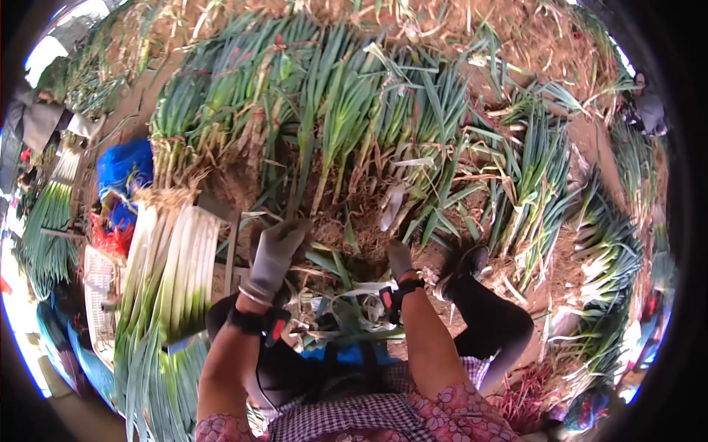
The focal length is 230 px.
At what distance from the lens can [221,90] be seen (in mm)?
719

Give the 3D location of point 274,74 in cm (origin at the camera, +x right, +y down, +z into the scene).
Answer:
(-23.0, -49.5, 68.0)

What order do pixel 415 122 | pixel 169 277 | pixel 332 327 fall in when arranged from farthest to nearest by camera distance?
1. pixel 415 122
2. pixel 332 327
3. pixel 169 277

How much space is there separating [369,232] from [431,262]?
0.249 meters

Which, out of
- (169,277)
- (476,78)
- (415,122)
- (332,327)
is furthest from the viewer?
(476,78)

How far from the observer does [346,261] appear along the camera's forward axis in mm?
715

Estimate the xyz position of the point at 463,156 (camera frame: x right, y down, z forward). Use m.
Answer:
(0.484, -0.216, 0.766)

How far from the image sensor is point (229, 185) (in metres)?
0.738

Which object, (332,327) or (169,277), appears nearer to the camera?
(169,277)

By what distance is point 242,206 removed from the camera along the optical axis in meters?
0.727

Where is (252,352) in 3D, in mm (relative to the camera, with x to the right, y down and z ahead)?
(-134, 219, 285)

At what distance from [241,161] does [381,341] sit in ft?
2.450

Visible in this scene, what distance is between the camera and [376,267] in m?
0.721

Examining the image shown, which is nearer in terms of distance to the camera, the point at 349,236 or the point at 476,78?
the point at 349,236

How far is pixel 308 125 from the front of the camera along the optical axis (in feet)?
2.379

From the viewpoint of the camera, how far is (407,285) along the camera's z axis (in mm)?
436

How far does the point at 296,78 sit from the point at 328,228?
1.850ft

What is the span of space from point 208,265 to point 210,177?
34.5 cm

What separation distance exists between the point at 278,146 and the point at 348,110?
291 mm

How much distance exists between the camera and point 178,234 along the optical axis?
408mm

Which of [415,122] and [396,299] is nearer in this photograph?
[396,299]

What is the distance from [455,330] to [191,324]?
0.825 meters

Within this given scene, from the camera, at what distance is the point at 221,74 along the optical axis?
73.5cm
